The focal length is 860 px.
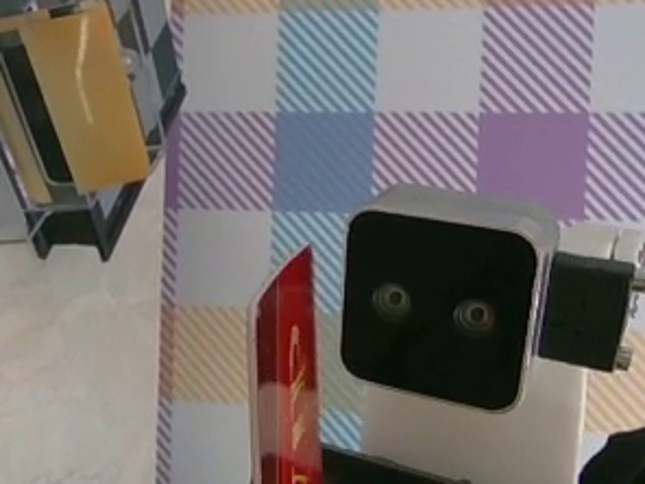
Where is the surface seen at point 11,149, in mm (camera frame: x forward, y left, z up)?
(363, 134, 40)

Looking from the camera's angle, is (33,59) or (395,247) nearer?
(395,247)

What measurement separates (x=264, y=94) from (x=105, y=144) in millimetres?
398

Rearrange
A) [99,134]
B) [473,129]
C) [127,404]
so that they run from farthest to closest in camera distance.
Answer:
[473,129] > [127,404] > [99,134]

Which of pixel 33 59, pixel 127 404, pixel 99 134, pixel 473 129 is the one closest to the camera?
pixel 33 59

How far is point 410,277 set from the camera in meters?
0.181

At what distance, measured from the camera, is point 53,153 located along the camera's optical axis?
374mm

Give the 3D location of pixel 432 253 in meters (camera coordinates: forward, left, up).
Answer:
(0.178, -0.022, -0.003)

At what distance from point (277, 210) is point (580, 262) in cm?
59.6

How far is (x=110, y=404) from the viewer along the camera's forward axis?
23.78 inches

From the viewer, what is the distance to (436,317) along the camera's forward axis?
18.1cm

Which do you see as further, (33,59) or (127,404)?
(127,404)

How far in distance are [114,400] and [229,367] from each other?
17.0 centimetres

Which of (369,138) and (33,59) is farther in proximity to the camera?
(369,138)

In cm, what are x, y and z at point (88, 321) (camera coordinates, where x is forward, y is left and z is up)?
(56.1, 15.7, -5.3)

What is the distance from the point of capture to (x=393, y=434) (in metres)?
0.199

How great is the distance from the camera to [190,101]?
0.775m

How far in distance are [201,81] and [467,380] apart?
0.632 m

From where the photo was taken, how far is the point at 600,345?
0.578 feet

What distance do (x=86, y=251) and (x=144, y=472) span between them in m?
0.214

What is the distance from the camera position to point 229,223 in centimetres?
76.9

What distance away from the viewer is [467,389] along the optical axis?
7.18 inches
